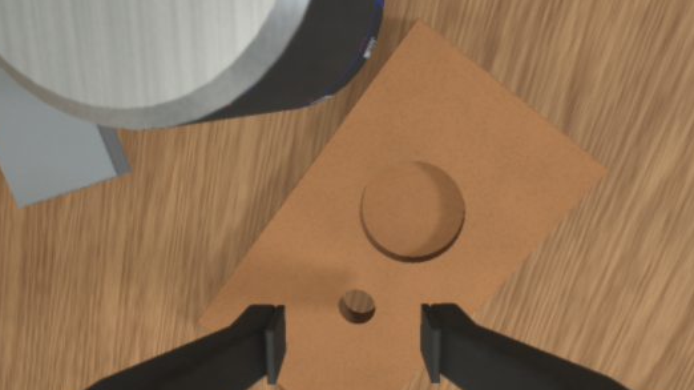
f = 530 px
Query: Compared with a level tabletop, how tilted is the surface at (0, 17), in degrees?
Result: 0 deg
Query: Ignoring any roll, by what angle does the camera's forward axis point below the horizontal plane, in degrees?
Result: 76 deg
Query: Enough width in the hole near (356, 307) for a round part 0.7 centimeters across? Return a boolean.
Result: true
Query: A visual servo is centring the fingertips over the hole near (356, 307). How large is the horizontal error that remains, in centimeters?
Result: 1.0 centimeters
